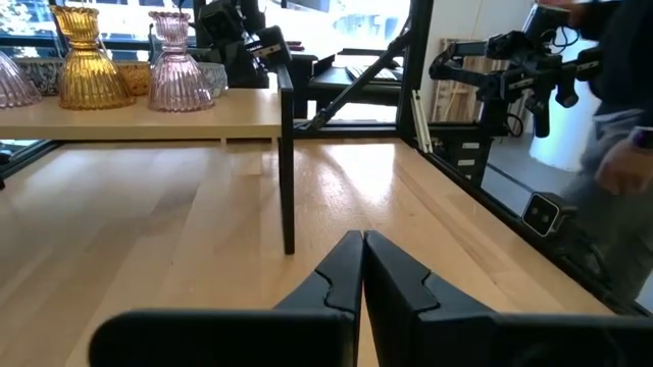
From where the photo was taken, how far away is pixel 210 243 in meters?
0.387

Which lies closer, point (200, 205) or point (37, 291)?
point (37, 291)

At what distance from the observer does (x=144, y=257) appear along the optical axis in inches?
14.02

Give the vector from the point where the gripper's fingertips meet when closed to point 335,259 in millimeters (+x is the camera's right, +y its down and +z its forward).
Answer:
(-9, -1, -28)

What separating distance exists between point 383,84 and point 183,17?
64.9 centimetres

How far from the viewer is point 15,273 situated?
0.324 meters

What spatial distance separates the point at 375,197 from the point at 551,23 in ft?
1.540

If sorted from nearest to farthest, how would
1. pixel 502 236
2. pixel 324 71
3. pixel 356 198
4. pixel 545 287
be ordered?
pixel 545 287
pixel 502 236
pixel 356 198
pixel 324 71

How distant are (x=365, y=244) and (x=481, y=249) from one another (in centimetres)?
36.0

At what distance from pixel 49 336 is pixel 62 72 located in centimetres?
25.1

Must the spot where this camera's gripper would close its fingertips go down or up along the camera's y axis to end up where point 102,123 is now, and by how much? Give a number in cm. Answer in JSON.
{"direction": "up", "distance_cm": 7.5}

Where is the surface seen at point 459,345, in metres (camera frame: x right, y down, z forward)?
(0.017, 0.020, 0.042)

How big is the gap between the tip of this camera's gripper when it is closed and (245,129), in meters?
0.233

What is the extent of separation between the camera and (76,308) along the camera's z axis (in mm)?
290

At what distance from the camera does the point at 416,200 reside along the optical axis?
512 millimetres

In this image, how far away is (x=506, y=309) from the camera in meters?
0.315

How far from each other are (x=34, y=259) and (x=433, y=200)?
505 millimetres

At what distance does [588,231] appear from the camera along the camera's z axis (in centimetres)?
38.4

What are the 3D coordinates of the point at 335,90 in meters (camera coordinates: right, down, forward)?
(0.019, -0.323, 1.104)

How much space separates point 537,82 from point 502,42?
0.120 m

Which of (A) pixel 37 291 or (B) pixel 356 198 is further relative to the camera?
(B) pixel 356 198

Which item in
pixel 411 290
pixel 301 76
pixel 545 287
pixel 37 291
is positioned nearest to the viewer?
pixel 411 290

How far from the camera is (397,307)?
6.7 centimetres

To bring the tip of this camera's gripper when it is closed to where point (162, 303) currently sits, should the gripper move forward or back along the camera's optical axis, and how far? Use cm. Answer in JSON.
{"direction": "forward", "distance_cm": 19.0}

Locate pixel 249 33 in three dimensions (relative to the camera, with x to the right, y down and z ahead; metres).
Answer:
(-0.134, -0.257, 0.549)

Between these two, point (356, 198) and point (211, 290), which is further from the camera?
point (356, 198)

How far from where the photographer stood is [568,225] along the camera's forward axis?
389 mm
